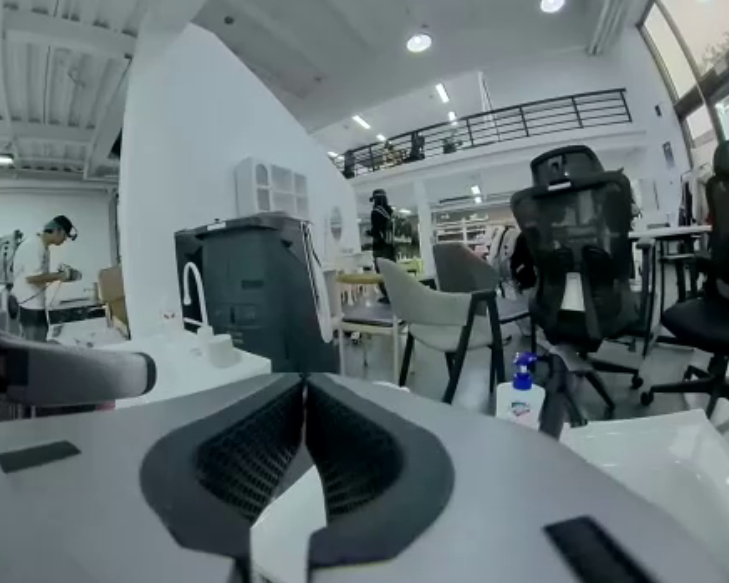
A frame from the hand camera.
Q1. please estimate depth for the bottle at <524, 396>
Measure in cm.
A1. 37.0

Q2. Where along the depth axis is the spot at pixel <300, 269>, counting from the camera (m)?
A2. 1.290

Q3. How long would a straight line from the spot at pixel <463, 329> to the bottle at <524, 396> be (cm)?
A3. 58.9

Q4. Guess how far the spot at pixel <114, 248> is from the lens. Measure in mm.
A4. 1974

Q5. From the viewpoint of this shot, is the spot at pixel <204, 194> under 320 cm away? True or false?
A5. True

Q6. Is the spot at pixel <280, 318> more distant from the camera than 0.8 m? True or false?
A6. True

